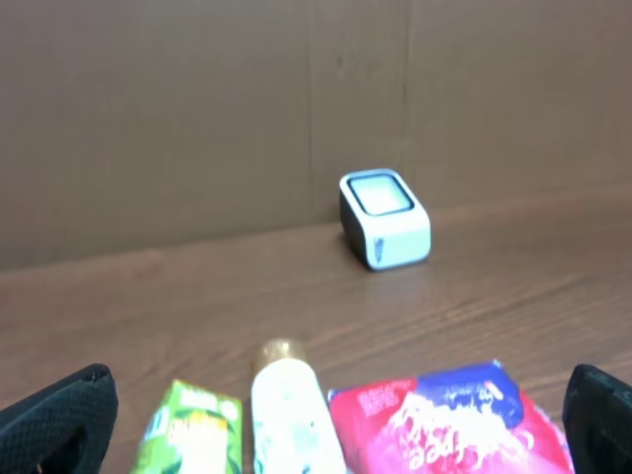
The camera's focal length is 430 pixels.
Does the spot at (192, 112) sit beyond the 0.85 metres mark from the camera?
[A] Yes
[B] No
B
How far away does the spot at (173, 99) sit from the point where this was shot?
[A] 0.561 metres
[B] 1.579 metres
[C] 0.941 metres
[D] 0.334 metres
A
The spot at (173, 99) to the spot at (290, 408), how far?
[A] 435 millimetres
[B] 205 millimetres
A
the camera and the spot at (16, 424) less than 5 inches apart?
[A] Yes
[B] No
A
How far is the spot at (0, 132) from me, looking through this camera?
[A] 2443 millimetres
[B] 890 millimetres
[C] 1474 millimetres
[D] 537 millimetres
D
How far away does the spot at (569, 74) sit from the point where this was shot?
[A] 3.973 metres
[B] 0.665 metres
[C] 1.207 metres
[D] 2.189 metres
B
